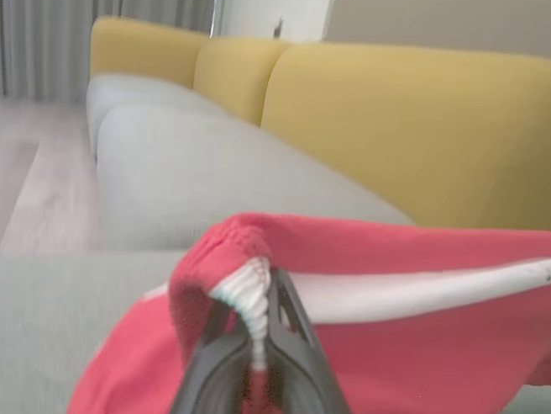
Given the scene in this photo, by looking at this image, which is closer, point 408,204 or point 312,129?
point 408,204

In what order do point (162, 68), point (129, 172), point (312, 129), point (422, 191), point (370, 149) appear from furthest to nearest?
point (162, 68)
point (312, 129)
point (370, 149)
point (422, 191)
point (129, 172)

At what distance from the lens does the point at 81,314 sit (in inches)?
11.20

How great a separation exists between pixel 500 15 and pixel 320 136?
55.4 centimetres

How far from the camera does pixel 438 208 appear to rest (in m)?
0.847

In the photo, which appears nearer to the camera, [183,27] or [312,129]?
[312,129]

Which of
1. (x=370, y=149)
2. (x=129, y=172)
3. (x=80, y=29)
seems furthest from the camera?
(x=80, y=29)

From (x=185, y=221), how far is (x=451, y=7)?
1.117 metres

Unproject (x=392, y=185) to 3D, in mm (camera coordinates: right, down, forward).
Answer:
(268, -48, 968)

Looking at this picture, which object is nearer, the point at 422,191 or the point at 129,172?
the point at 129,172

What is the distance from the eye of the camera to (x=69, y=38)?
10.402ft

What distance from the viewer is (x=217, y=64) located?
2259 mm

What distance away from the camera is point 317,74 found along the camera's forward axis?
132.8cm

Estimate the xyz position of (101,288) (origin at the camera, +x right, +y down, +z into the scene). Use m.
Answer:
(-0.143, 0.066, 0.325)

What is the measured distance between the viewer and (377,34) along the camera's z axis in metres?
1.590

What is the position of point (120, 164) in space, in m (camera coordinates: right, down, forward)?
(-0.335, -0.091, 0.883)

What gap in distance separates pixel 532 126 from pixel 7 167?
178.3 cm

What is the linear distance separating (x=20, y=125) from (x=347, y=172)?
205.8 centimetres

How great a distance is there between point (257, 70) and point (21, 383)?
5.487 ft

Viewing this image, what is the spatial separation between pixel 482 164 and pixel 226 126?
0.749 m

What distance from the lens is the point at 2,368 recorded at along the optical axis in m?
0.224

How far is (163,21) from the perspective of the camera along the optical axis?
11.149ft

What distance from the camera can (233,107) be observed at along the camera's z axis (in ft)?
6.382
